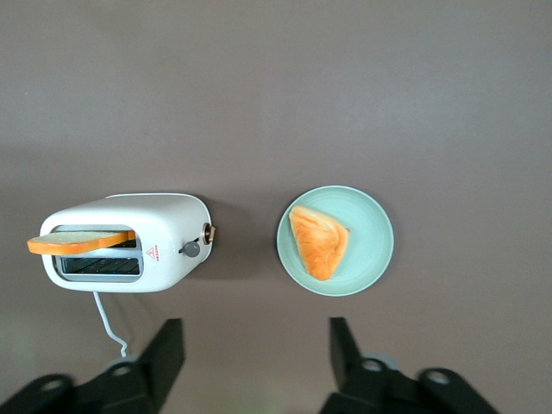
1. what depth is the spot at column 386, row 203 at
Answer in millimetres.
571 mm
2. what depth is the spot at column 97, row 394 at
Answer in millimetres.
91 mm
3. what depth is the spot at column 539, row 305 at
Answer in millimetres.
564 mm
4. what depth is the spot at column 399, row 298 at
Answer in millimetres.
596 mm
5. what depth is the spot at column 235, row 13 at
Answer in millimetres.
554 mm
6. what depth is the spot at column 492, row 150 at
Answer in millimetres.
533 mm
